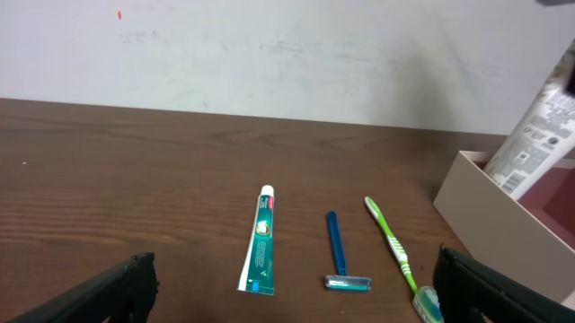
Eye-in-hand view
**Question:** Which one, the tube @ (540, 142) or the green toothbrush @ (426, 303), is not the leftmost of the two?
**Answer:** the tube

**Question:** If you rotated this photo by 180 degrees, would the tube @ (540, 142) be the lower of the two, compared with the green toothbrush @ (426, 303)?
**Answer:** yes

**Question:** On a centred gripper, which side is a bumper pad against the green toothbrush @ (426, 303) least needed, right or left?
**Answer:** left

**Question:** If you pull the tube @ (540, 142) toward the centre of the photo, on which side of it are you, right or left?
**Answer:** left

